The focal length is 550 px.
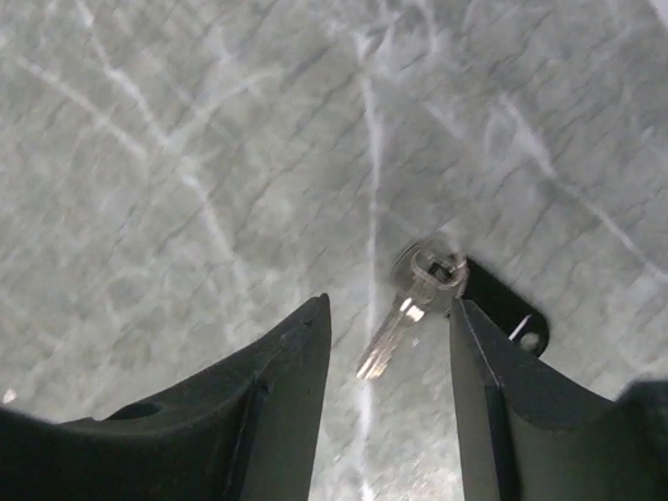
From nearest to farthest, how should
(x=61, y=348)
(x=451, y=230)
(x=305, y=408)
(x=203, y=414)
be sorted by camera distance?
(x=203, y=414) < (x=305, y=408) < (x=451, y=230) < (x=61, y=348)

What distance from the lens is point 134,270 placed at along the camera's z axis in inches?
8.10

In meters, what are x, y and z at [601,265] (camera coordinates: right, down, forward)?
(0.091, 0.005, 0.177)

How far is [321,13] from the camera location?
185 millimetres

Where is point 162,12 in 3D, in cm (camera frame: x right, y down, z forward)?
(-5.7, -8.1, 19.4)

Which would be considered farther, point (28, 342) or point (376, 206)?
point (28, 342)

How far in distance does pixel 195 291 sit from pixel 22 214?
0.068 metres

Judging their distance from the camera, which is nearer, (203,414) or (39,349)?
(203,414)

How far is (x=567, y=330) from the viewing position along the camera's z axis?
0.595 feet

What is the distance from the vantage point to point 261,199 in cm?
19.5

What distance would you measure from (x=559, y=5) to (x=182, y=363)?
180 millimetres

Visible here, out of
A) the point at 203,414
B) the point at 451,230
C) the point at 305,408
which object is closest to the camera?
the point at 203,414

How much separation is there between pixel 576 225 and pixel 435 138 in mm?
56

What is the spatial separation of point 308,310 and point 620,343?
0.376ft

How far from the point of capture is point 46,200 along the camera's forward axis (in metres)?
0.208

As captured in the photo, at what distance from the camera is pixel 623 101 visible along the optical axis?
17.0 cm

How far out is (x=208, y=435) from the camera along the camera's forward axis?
0.210 ft

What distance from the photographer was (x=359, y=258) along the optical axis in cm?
19.1

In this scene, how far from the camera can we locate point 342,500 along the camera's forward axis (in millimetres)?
202

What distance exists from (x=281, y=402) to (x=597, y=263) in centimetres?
13.0

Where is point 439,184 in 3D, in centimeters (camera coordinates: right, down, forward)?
(3.6, -2.3, 18.4)

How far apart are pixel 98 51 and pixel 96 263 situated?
2.90 inches

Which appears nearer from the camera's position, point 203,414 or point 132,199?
point 203,414
